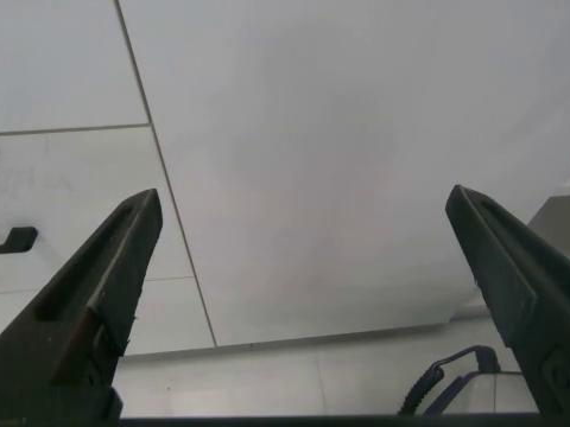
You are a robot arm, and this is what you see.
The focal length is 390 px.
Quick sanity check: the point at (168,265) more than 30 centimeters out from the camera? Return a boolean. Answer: true
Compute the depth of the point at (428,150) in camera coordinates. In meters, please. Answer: Close to 0.353 meters.
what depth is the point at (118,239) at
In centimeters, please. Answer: The camera is 10.1 centimeters from the point at (118,239).
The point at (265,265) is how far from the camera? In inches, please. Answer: 18.3 inches, roughly.
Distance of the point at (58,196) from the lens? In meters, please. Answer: Somewhere near 0.336 meters.
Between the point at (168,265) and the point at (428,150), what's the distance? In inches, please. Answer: Close to 11.6 inches.
